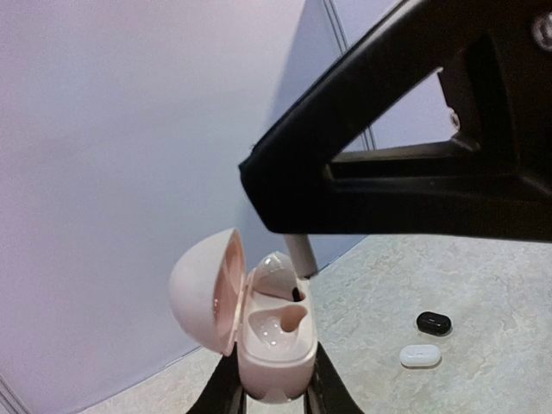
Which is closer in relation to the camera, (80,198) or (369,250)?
(80,198)

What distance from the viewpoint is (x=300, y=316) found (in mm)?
77

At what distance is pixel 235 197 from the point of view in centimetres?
66.1

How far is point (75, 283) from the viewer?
1.506 feet

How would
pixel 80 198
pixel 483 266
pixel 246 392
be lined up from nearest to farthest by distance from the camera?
pixel 246 392 → pixel 80 198 → pixel 483 266

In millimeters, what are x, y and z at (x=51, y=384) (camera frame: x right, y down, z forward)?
(-458, 373, 405)

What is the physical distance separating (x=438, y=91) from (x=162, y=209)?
2.503 ft

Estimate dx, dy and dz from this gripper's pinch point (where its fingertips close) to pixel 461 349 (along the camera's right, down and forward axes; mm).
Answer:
(303, 184, 274)

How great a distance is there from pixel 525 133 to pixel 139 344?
665 millimetres

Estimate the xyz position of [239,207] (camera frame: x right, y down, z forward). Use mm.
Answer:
(-78, 10, 667)

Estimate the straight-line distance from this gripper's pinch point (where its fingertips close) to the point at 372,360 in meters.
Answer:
0.428

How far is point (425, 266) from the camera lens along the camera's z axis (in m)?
0.637

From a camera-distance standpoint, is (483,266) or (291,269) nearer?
(291,269)

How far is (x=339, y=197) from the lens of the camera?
0.052 meters

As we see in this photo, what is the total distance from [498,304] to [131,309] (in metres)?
0.718

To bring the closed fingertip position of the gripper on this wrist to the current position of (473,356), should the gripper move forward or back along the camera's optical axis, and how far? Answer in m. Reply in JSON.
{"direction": "forward", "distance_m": 0.250}

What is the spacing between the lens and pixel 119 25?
48.4 centimetres

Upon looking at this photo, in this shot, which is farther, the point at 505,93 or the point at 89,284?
the point at 89,284

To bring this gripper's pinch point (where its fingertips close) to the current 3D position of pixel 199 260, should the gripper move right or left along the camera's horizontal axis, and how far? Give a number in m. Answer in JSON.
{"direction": "left", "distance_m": 0.019}

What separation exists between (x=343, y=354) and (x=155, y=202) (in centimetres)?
45.8

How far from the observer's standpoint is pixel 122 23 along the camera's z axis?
48.8 cm

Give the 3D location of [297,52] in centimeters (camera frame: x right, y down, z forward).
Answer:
(6.8, -43.1, 76.4)

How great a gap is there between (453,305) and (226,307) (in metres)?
0.567

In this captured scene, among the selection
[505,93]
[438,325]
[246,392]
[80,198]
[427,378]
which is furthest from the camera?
[80,198]

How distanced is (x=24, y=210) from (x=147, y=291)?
294mm

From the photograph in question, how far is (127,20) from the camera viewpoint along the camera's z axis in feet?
1.614

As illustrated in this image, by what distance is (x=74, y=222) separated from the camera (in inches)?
18.18
